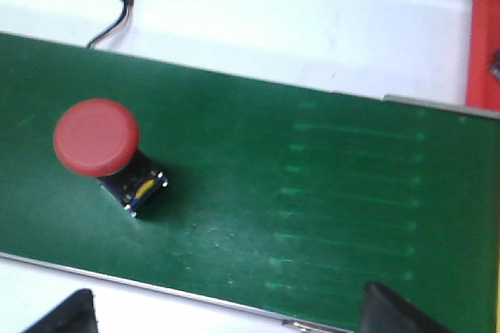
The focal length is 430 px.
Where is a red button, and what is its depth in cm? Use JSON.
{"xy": [97, 132], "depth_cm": 19.7}
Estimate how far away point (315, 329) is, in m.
0.244
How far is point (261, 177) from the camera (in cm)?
26.5
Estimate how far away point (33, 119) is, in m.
0.279
